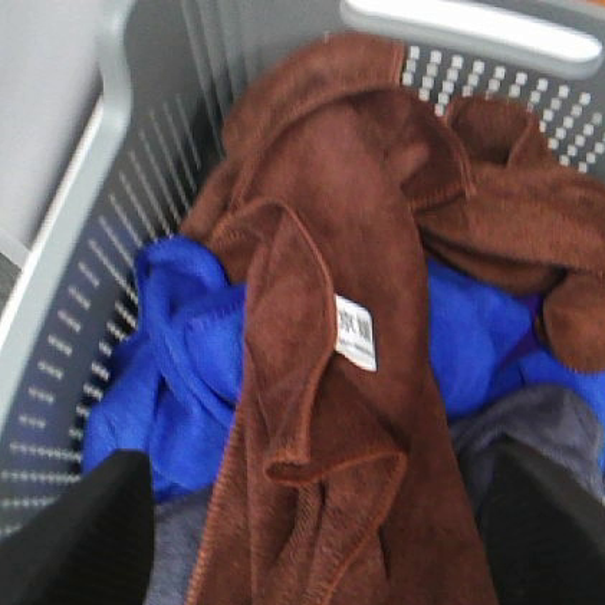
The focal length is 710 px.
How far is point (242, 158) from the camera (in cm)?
33.0
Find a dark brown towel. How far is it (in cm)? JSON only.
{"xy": [342, 571], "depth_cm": 26.7}
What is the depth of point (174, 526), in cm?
30.0
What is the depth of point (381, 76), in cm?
31.4
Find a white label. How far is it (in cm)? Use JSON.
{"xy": [355, 322], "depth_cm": 29.6}
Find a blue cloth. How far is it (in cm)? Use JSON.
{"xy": [167, 405], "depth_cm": 32.5}
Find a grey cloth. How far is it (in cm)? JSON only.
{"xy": [180, 518], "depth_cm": 30.3}
